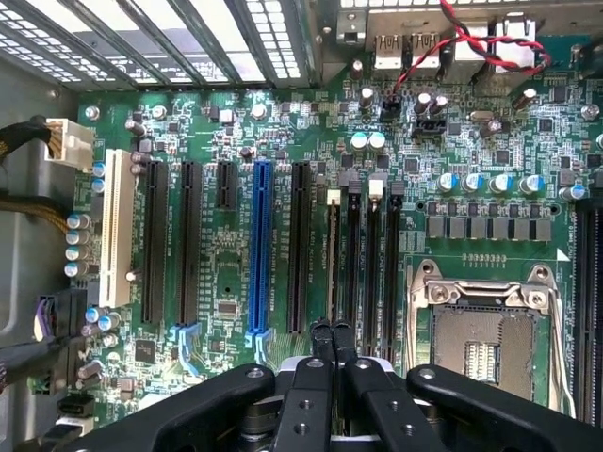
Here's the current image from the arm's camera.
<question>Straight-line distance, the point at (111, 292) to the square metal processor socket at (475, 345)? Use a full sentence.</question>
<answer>The real-world distance between the point at (111, 292) and the square metal processor socket at (475, 345) is approximately 0.192m.</answer>
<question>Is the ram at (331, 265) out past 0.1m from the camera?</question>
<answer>yes</answer>
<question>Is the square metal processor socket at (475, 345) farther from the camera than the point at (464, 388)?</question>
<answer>yes</answer>
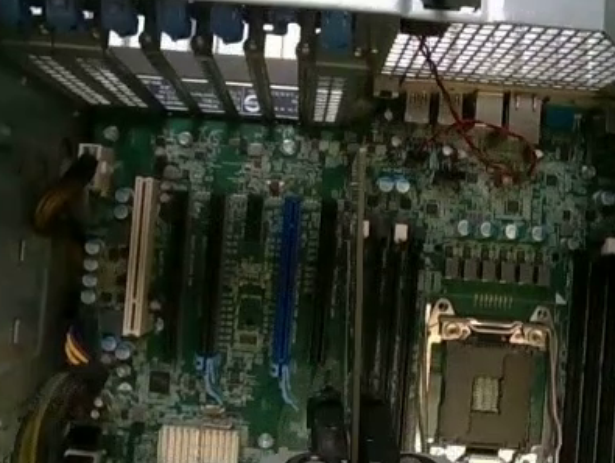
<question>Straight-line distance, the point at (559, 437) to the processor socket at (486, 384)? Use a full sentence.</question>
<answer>The real-world distance between the point at (559, 437) and the processor socket at (486, 384) is approximately 0.050m.</answer>
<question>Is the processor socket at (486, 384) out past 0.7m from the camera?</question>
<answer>no</answer>
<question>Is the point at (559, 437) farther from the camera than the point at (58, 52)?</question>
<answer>yes</answer>
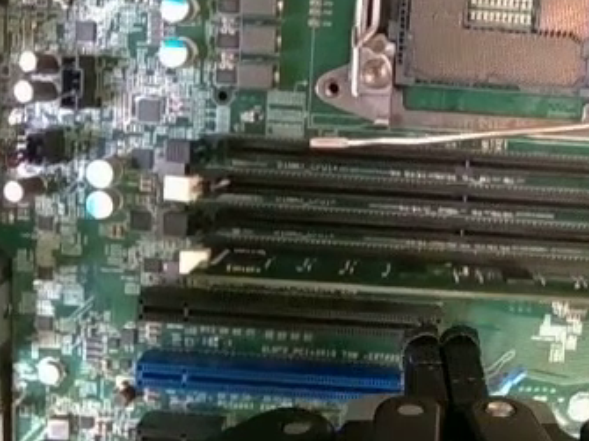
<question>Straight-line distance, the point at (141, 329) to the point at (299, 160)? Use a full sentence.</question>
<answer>The real-world distance between the point at (141, 329) and the point at (299, 160) is approximately 0.073m.</answer>
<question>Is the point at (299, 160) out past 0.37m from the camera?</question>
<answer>no</answer>
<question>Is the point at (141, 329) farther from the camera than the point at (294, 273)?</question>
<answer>yes</answer>
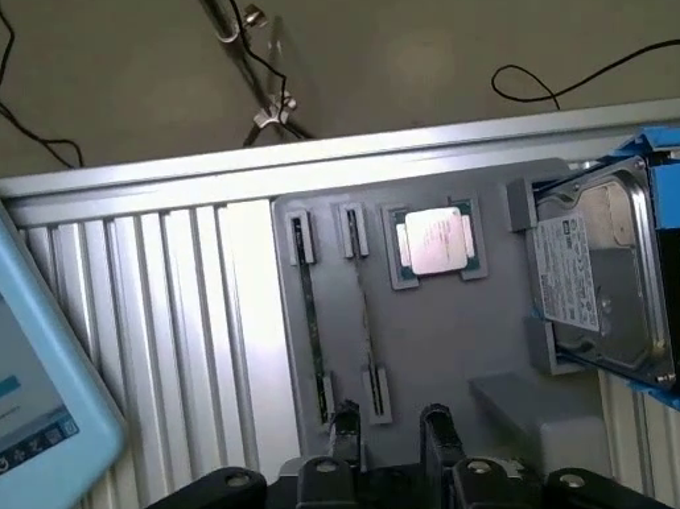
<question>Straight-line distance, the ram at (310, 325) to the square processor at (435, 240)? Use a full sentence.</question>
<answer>The real-world distance between the ram at (310, 325) and the square processor at (435, 240) is approximately 0.101m.</answer>
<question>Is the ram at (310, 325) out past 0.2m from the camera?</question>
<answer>yes</answer>
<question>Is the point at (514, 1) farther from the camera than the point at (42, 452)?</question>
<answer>yes</answer>
